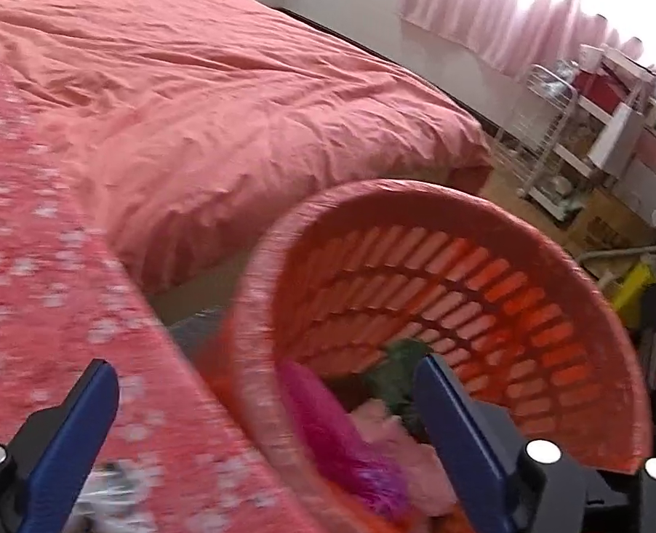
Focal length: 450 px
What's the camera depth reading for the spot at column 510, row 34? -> 192.0 cm
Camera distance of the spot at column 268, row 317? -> 21.1 cm
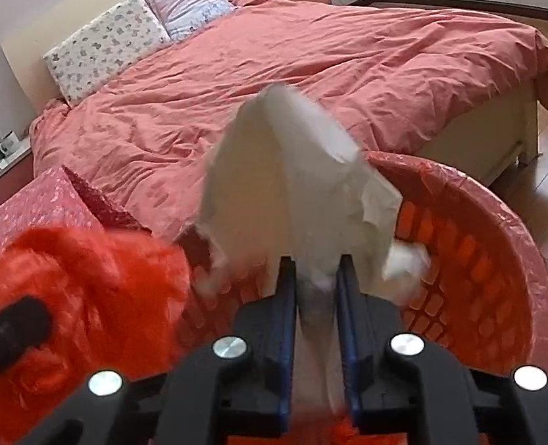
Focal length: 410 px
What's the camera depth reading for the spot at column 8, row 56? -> 184.1 cm
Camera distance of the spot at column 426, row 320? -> 36.6 cm
